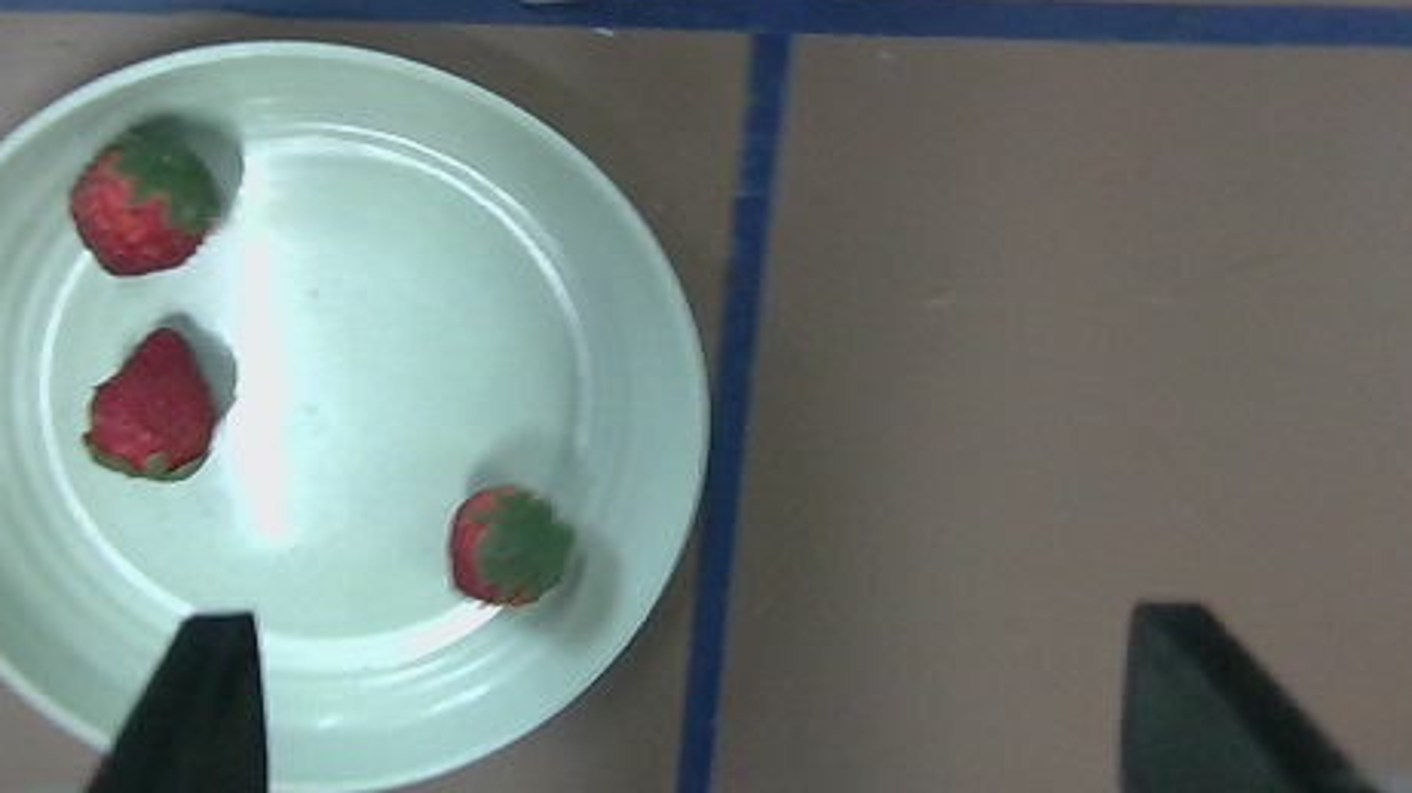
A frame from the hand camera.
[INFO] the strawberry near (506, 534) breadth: 3 centimeters
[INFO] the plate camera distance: 35 centimeters
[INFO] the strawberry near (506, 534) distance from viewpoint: 35 centimeters
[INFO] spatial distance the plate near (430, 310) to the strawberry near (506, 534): 6 centimeters
